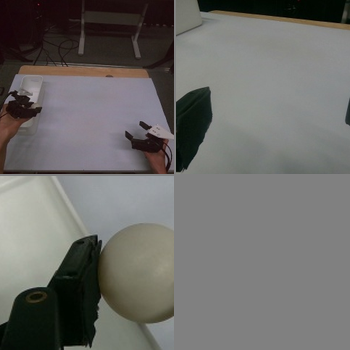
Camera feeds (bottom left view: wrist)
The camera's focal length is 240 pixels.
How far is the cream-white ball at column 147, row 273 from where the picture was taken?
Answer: About 0.074 m.
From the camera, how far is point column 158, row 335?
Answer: Around 0.204 m.
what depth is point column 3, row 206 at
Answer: 0.258 m, roughly.
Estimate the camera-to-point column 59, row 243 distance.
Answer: Looks like 0.240 m.
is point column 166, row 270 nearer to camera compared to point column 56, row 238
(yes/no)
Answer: Yes
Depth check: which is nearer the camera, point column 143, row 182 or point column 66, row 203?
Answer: The nearer one is point column 66, row 203.
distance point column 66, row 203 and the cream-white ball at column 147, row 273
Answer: Best guess: 0.086 m.
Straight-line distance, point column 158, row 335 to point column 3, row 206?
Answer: Around 0.195 m, point to point.
